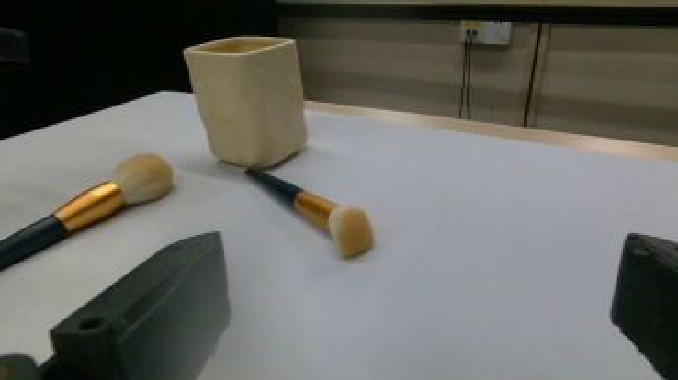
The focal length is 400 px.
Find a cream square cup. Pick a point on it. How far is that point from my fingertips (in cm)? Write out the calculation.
Where the fingertips would meet: pixel (415, 243), depth ≈ 11.2 cm
Cream square cup: pixel (245, 68), depth ≈ 33.1 cm
Forward = object depth - fingertip depth = 33.1 - 11.2 = 21.9 cm
Right of the fingertips ≈ -12.4 cm
Down from the fingertips ≈ -13.2 cm
Distance = √(forward² + right² + down²) = √(21.9² + (-12.4)² + (-13.2)²) = 28.4 cm
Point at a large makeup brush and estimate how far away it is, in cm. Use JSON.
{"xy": [138, 184], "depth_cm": 32.8}
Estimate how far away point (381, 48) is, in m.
1.56
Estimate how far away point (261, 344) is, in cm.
21.0
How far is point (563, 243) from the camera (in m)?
0.28
